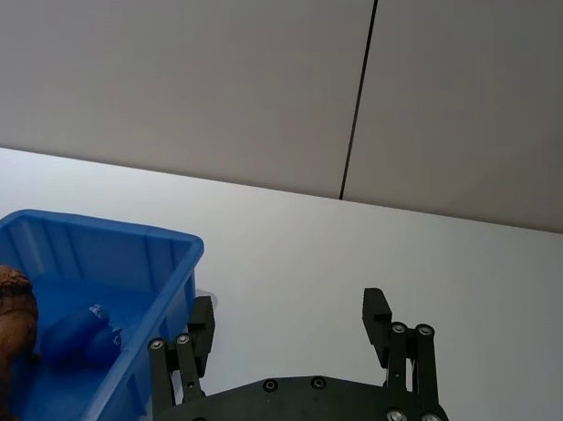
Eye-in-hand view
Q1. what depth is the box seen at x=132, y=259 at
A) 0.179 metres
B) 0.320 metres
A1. B) 0.320 metres

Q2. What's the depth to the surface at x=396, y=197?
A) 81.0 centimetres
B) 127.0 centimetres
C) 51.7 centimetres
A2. C) 51.7 centimetres

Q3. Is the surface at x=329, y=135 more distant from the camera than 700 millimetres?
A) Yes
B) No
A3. B) No

